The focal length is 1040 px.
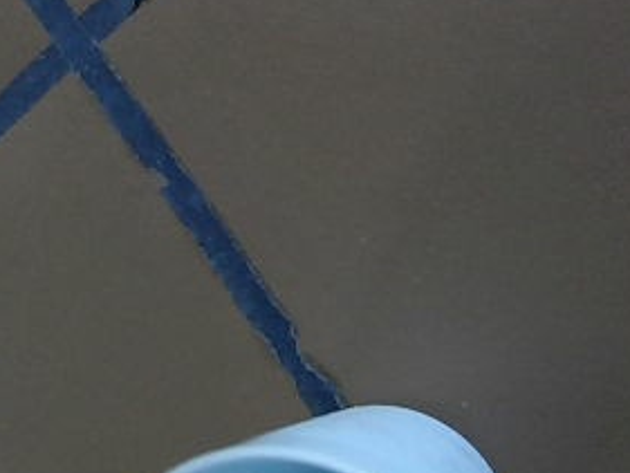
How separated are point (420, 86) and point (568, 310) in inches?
2.43

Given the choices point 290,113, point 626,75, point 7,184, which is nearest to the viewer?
point 626,75

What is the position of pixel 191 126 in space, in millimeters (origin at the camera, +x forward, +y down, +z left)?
(268, -29, 32)

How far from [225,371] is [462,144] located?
84 mm

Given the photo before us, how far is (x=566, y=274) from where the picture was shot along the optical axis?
244 millimetres

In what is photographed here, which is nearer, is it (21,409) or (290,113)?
(290,113)

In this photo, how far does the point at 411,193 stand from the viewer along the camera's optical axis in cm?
25.2

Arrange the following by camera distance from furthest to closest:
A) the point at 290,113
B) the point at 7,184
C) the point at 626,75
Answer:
1. the point at 7,184
2. the point at 290,113
3. the point at 626,75

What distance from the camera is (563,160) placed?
9.53 inches

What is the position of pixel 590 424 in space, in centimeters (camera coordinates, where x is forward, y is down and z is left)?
(24.4, 4.3, -6.2)

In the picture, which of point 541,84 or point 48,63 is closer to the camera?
point 541,84

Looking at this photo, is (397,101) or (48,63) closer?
(397,101)

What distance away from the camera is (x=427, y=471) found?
0.20m

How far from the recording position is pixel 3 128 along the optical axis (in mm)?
284

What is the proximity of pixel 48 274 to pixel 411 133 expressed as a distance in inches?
4.26

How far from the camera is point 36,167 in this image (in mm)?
282

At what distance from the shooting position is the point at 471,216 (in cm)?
24.9

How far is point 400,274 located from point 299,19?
68mm

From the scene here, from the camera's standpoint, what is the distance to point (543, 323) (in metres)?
0.25

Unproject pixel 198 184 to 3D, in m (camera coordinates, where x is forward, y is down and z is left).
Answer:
(0.268, -0.013, 0.030)

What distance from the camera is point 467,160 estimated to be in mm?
248

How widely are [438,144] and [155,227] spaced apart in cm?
7.7
